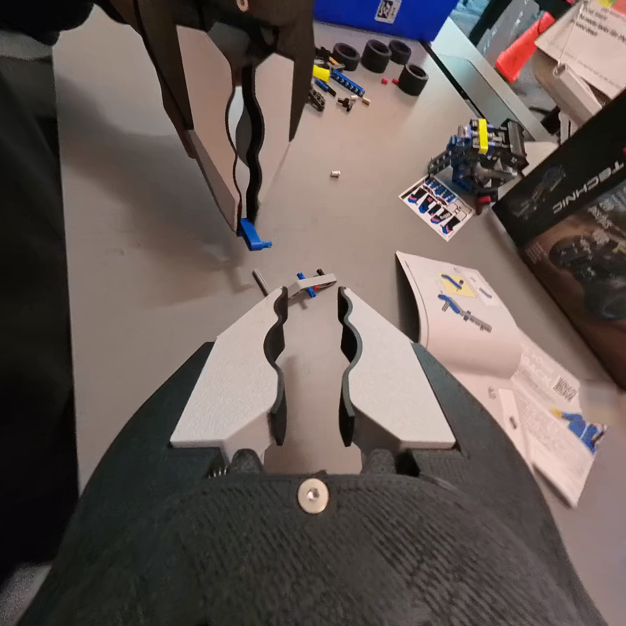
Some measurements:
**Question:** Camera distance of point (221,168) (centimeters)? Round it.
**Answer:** About 16 centimeters.

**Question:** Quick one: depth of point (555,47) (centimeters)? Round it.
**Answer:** About 33 centimeters.

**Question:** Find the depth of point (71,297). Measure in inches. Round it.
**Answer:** About 7 inches.

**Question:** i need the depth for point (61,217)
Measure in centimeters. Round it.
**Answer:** About 20 centimeters.

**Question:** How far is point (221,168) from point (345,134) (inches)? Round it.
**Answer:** About 10 inches.

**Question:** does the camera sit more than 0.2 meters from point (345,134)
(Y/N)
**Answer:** Y.

